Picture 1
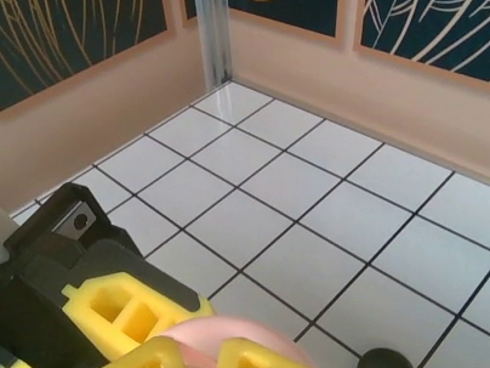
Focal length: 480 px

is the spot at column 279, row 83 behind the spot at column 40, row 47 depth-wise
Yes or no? Yes
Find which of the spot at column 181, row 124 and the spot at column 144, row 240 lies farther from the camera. The spot at column 181, row 124
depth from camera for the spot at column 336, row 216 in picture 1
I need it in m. Approximately 0.602 meters
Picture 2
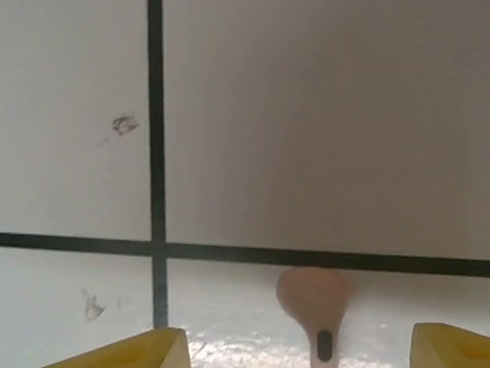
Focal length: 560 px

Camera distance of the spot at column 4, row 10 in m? Approximately 0.137 meters
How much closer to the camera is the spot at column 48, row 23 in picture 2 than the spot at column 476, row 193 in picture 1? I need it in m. 0.481 meters
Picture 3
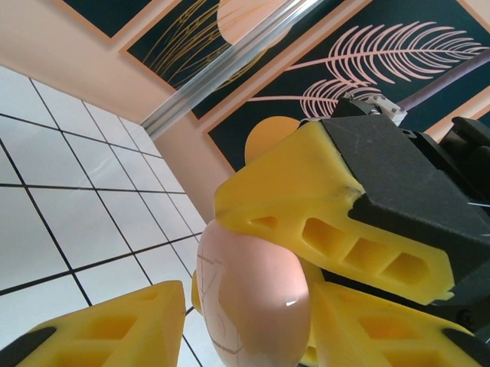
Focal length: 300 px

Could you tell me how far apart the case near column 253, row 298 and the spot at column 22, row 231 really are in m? Approximately 0.278 meters
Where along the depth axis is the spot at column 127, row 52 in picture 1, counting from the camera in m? Approximately 0.754 meters
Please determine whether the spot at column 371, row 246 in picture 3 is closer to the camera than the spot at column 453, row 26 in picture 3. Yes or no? Yes
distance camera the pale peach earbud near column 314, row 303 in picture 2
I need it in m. Approximately 0.125 meters
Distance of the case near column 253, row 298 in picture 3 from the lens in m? Approximately 0.072 meters
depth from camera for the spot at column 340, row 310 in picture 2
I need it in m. Approximately 0.124 meters
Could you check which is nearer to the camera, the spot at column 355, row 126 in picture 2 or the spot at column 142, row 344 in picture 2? The spot at column 142, row 344 in picture 2
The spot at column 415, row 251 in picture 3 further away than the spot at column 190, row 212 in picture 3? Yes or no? No
